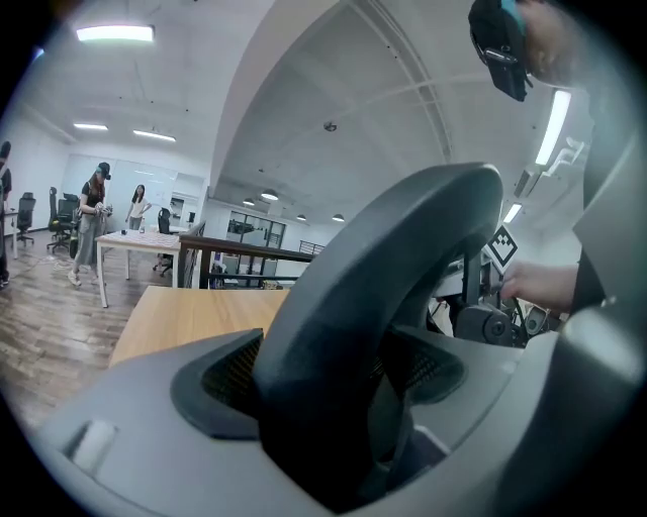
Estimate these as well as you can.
**Question:** Estimate how far from the lens the point at column 294, row 130 is. [meters]
**Answer:** Approx. 2.83 meters

**Question:** Compute the depth of the point at column 414, row 128 in camera coordinates. [meters]
**Answer:** Approx. 2.04 meters

**Question:** Depth check: is the point at column 253, row 250 in front of the point at column 404, row 170 from the camera's point of view?
**Answer:** Yes

**Question:** Tell me how far into the scene the point at column 277, row 156 sits, measured from the camera. [meters]
**Answer:** Approx. 3.92 meters

